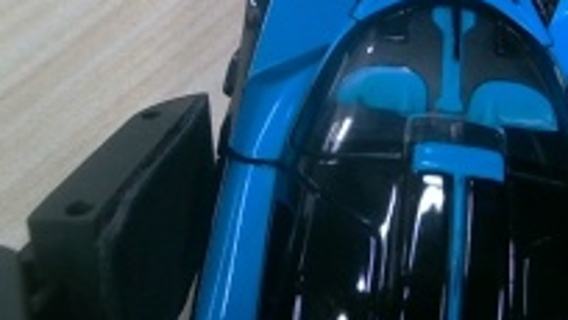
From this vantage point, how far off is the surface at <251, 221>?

3.1 inches.

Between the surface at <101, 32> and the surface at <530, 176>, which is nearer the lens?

The surface at <530, 176>.

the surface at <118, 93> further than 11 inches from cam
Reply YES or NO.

NO.

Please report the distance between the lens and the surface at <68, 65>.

4.7 inches.

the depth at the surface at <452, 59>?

3.0 inches.

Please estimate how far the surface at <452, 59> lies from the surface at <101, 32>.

2.9 inches.

